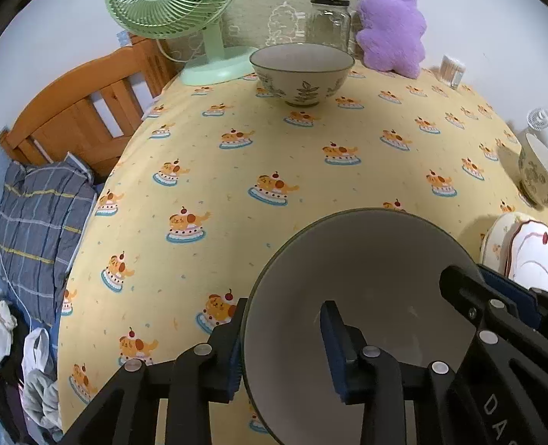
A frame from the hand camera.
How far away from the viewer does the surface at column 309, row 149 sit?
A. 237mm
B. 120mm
A
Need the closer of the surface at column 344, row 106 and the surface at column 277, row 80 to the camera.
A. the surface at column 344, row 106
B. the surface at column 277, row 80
B
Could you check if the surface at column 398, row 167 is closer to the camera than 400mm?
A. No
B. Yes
B
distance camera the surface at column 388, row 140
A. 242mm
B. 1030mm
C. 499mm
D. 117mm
A
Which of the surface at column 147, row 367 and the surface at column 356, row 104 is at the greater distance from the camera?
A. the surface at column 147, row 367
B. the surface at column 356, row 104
B
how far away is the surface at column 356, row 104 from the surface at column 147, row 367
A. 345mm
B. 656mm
A
